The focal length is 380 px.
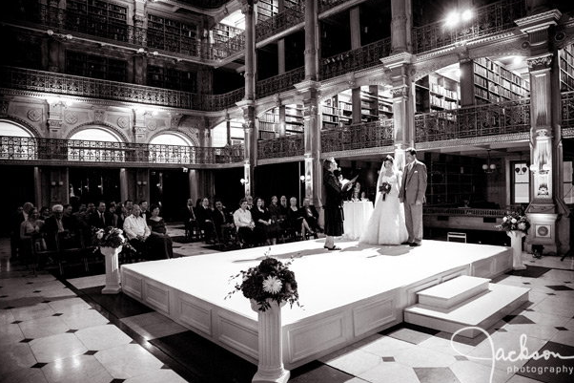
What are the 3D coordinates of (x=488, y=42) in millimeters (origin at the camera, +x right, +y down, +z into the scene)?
(4795, -3536, 8891)

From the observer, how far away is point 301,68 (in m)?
13.9

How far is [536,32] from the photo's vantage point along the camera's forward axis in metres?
7.93

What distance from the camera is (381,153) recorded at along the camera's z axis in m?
11.1

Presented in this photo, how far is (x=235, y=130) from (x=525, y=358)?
59.0 ft

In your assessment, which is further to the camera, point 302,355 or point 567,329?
point 567,329

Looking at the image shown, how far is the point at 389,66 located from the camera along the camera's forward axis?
1055cm

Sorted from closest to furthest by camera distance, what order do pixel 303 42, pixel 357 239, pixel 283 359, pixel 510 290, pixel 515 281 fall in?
pixel 283 359
pixel 510 290
pixel 515 281
pixel 357 239
pixel 303 42

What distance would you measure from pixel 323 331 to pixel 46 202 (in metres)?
15.0

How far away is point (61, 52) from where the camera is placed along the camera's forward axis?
1522cm

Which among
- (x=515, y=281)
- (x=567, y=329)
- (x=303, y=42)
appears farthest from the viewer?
(x=303, y=42)

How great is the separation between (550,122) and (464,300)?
5.62 m

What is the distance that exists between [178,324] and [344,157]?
9047 millimetres

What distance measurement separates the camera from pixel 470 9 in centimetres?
932

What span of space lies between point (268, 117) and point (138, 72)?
616cm

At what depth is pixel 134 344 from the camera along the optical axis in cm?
361

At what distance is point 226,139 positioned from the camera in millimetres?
19046

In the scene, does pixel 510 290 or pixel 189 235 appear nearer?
pixel 510 290

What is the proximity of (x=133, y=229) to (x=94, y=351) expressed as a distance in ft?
12.6

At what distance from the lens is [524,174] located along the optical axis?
12585 millimetres

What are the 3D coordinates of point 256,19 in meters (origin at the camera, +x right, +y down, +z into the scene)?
(-1.32, -7.31, 16.04)

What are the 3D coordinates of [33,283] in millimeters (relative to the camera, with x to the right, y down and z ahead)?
(-4220, 1527, 6294)
